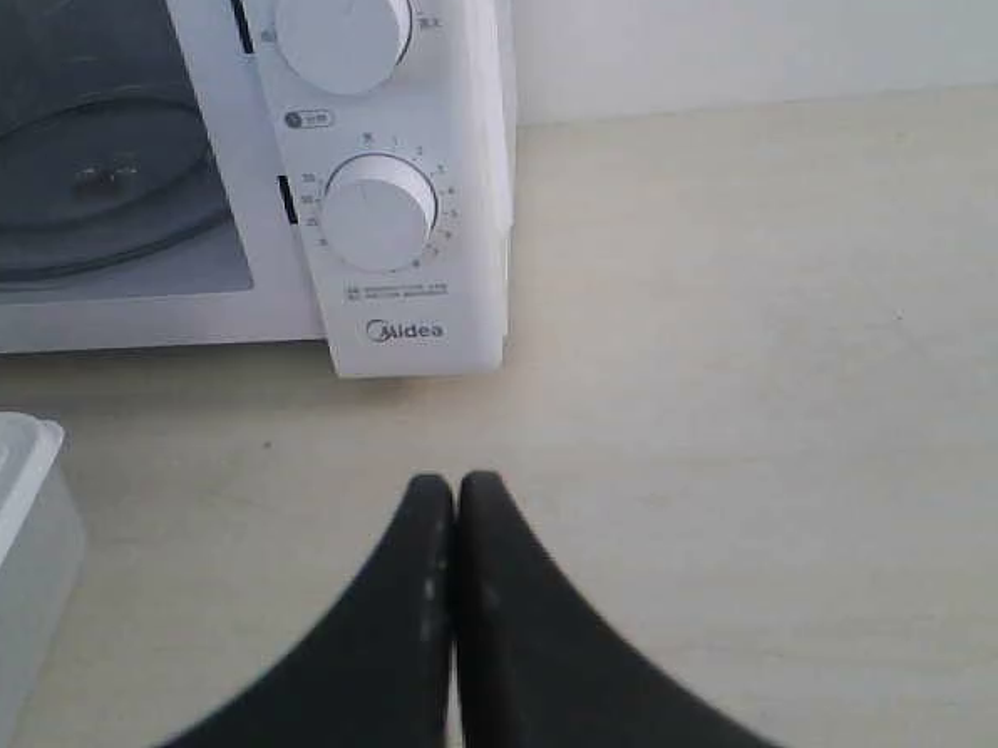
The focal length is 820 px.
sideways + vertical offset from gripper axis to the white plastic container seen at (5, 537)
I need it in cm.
It's 15 cm left and 10 cm down in the gripper's frame.
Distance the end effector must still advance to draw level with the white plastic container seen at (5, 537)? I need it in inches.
6 in in the pointing direction.
